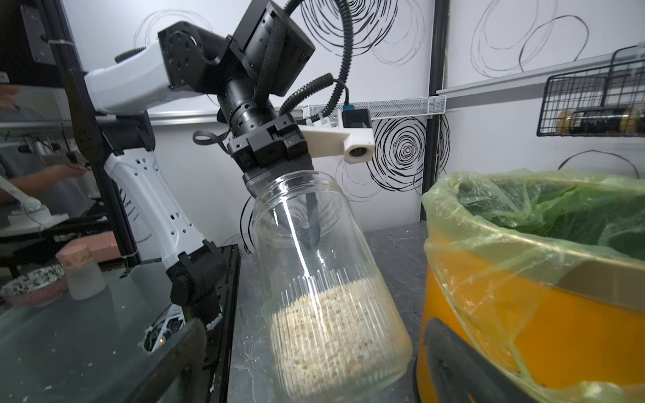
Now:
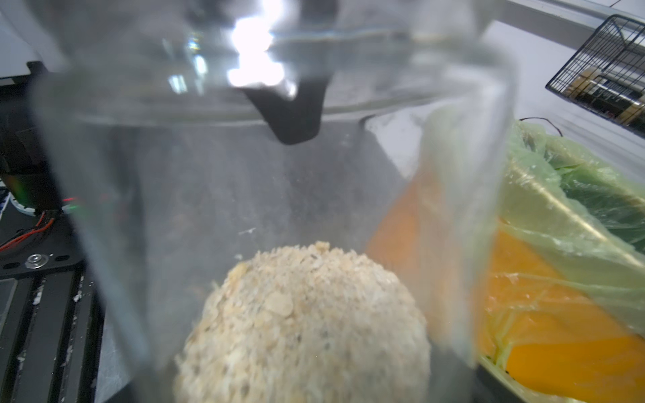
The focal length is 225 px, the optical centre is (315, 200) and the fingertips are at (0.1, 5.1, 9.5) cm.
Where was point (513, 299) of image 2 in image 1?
[479, 296]
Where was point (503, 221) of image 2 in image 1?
[440, 242]
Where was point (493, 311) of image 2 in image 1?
[476, 312]
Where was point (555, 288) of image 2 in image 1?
[495, 275]
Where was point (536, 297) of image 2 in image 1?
[489, 287]
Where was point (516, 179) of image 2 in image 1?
[445, 215]
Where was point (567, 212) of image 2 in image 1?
[469, 222]
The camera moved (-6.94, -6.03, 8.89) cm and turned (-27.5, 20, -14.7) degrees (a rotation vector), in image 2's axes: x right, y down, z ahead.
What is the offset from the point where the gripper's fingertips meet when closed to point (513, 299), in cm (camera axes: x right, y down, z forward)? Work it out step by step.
Match in image 1: (479, 296)
Lens distortion: small
With the camera's turn undone = (479, 296) rotated by (27.5, -20, 14.7) degrees = (361, 198)
Shift in x = 361 - 513 = -152 px
Pixels from centre = 361 - 315 = 46 px
Depth = (focal length * move right - pixels from centre * move ahead) / shift = (225 * (-6.94) - 46 * 8.89) / (-152) = (-1561.5 - 408.94) / (-152) = -1970.44 / (-152) = 13.0 cm
Right of the camera ≈ 11.5 cm
Down from the camera ≈ 5.3 cm
Offset = (right, down, depth) - fingertips = (11.5, 5.3, 13.0) - (0.1, 5.1, 9.5) = (11.4, 0.2, 3.5) cm
Would the fingertips close on that exact spot? no
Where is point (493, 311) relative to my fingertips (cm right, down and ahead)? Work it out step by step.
Match in image 1: (476, 312)
Lens distortion: small
With the camera's turn undone = (476, 312) rotated by (27.5, -20, 14.7) degrees = (354, 208)
Shift in x = 354 - 493 = -139 px
Pixels from centre = 354 - 315 = 39 px
Depth = (focal length * move right - pixels from centre * move ahead) / shift = (225 * (-6.94) - 39 * 8.89) / (-139) = (-1561.5 - 346.71) / (-139) = -1908.21 / (-139) = 13.7 cm
Right of the camera ≈ 10.9 cm
Down from the camera ≈ 6.3 cm
Offset = (right, down, depth) - fingertips = (10.9, 6.3, 13.7) - (0.1, 5.1, 9.5) = (10.8, 1.2, 4.2) cm
Would the fingertips close on that exact spot? no
